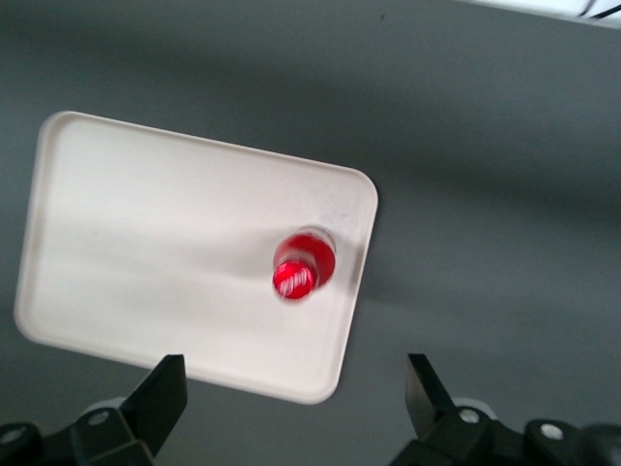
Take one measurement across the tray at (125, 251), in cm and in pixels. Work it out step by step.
Physical span ~ 38.5 cm
Edge pixels: (27, 223), (358, 292)
Span in pixels = sqrt((358 - 27)**2 + (292 - 223)**2) = 338 px
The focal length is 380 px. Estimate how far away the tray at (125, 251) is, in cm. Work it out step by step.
Distance from the camera = focal length * physical span / span in pixels = 380 * 38.5 / 338 = 43.3 cm
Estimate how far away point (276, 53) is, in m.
0.398
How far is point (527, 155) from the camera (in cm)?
39.7
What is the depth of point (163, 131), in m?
0.409
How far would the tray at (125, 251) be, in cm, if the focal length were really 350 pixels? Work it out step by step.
Distance from the camera = focal length * physical span / span in pixels = 350 * 38.5 / 338 = 39.9 cm
